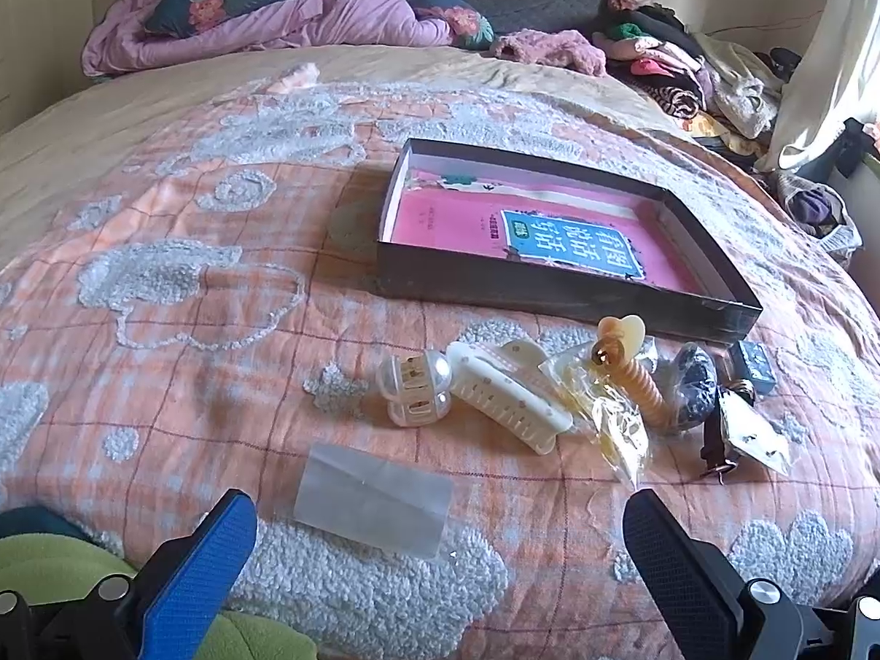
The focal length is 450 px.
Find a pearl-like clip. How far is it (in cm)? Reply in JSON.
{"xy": [415, 392], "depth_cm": 22.1}
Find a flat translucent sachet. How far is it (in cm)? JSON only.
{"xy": [372, 507], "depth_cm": 19.6}
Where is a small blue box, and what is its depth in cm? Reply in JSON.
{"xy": [751, 362], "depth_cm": 28.3}
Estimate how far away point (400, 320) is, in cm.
28.2
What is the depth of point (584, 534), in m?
0.21
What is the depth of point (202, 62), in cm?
103.1
